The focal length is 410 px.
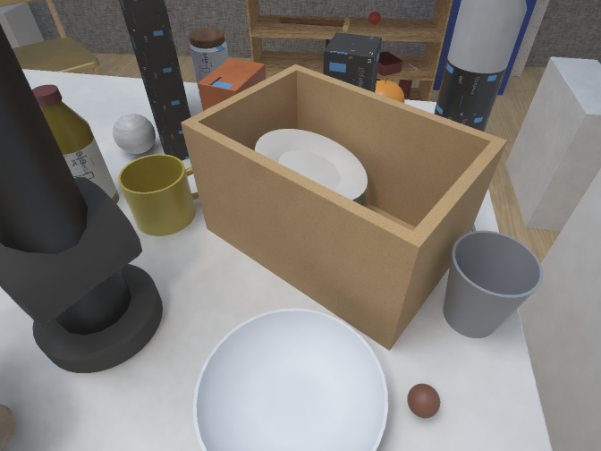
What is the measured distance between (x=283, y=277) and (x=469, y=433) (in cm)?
26.0

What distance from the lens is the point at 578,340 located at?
0.905m

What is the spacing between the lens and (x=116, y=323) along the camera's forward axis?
1.438 feet

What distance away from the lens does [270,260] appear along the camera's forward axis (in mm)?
513

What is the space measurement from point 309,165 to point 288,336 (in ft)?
0.709

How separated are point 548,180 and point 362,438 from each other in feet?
5.304

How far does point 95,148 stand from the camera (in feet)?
1.842

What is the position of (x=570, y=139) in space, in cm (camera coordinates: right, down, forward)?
(100.0, -32.0, 148.7)

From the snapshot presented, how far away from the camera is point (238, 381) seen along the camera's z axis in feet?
1.364

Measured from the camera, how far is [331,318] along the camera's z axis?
0.428 metres

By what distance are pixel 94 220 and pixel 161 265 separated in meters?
0.180

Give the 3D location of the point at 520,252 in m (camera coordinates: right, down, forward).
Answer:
(0.235, 0.029, 0.428)

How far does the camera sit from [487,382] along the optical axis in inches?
16.57

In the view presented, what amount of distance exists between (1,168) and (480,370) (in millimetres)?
461

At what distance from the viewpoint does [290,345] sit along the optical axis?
44.1 cm

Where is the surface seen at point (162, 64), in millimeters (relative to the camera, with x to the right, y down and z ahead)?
(-196, -227, 588)

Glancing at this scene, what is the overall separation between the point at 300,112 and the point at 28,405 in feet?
1.560

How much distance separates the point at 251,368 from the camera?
42.7cm
